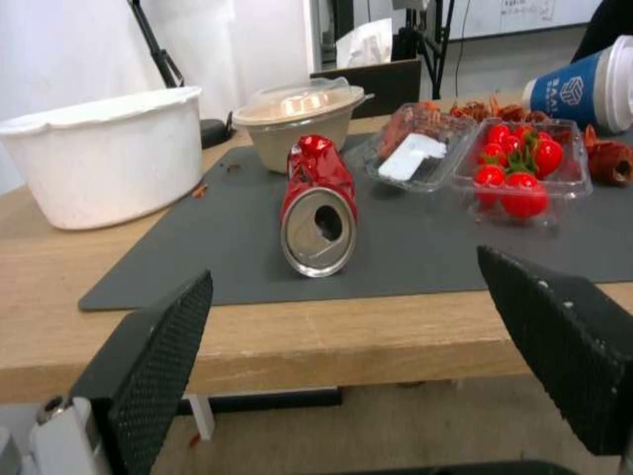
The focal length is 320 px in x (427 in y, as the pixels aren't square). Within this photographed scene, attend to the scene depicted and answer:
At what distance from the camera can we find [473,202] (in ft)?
0.934

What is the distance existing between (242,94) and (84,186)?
47.4cm

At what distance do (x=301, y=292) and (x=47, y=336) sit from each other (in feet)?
0.589

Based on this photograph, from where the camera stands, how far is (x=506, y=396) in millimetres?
1060

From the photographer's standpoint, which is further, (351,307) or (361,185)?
(361,185)

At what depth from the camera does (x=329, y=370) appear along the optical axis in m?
0.189

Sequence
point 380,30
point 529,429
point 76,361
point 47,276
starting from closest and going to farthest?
point 76,361, point 47,276, point 380,30, point 529,429

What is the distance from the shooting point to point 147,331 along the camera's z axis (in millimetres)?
84

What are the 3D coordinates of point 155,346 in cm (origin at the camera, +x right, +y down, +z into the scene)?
(-4.1, 2.1, 8.2)

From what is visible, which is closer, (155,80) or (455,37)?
(155,80)

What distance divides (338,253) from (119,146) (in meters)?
0.252

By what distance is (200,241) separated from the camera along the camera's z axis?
310mm

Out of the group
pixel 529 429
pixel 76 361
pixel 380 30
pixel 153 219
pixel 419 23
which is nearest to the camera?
pixel 76 361

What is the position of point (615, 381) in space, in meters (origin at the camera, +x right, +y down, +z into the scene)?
(0.060, 0.021, 0.064)

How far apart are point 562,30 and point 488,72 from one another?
0.548 metres

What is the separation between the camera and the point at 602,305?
77 millimetres

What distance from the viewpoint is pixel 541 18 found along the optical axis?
2.303m

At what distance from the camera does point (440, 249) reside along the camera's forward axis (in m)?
0.253

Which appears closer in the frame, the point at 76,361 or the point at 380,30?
the point at 76,361

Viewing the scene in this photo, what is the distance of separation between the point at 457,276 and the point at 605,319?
6.06 inches

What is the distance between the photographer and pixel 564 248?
23.6 centimetres

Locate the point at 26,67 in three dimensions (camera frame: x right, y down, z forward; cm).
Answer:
(-68.8, -30.6, 76.3)

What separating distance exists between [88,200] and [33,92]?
667 millimetres
